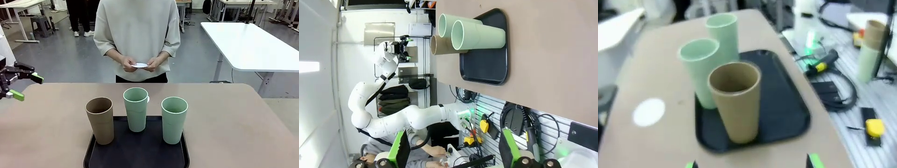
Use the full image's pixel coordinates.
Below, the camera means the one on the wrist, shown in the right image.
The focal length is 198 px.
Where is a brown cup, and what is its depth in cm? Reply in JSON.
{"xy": [736, 102], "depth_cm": 30.5}
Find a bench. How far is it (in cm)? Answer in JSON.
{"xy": [862, 102], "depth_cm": 63.4}
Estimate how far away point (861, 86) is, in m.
0.69
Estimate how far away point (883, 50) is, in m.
0.52
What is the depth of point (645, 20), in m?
3.38
